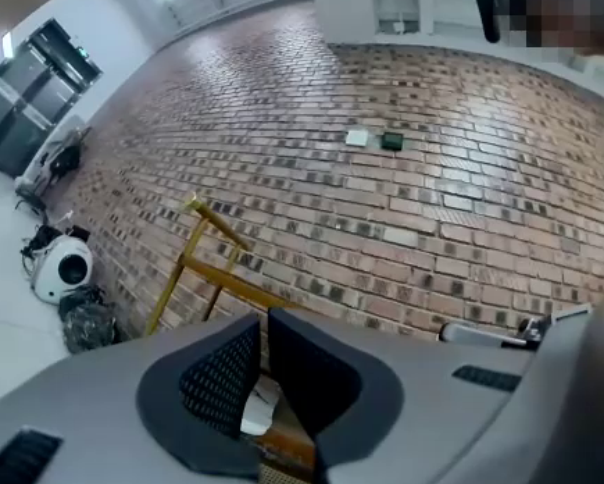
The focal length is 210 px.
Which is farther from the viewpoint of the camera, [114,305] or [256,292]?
[114,305]

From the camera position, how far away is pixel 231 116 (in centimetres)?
115.1

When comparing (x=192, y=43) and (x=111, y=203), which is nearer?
(x=111, y=203)

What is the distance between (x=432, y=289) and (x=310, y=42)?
1963mm

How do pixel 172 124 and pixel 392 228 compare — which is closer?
pixel 392 228

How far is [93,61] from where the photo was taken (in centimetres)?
204.7

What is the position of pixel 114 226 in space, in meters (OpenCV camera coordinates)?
(-1.222, -0.063, 1.049)

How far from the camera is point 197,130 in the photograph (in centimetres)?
118.8

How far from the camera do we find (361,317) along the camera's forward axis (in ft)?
2.133

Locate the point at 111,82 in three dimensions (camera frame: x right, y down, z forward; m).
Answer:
(-4.179, -3.481, 2.641)

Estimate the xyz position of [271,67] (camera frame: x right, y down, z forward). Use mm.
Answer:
(-192, -1350, 1281)

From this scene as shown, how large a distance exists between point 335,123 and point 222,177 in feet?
2.068

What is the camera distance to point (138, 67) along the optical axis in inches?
117.29

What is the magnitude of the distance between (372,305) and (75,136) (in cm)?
367.9

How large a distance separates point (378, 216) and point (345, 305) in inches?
12.86

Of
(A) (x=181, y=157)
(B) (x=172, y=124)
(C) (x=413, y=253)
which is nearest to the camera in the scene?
(C) (x=413, y=253)

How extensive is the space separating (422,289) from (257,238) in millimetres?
604

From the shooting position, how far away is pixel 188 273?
823mm

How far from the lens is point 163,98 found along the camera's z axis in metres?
1.630

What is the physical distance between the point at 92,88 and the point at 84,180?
3.433m

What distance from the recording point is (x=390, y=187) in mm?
769

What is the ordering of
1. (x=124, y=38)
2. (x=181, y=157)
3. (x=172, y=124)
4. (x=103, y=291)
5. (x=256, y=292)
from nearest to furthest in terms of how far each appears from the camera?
1. (x=256, y=292)
2. (x=103, y=291)
3. (x=181, y=157)
4. (x=172, y=124)
5. (x=124, y=38)

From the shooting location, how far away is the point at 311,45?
50.97 inches
